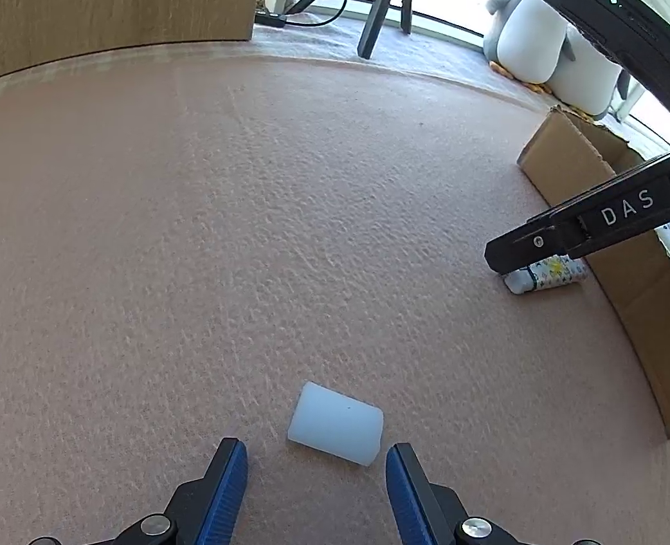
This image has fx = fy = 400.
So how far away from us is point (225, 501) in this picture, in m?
0.083 meters

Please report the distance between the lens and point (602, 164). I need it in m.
0.239 meters

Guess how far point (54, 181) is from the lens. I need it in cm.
17.5 centimeters

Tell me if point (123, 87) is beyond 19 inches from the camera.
no

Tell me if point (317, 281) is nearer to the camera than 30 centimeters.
yes

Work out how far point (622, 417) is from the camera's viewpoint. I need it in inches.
7.3 inches

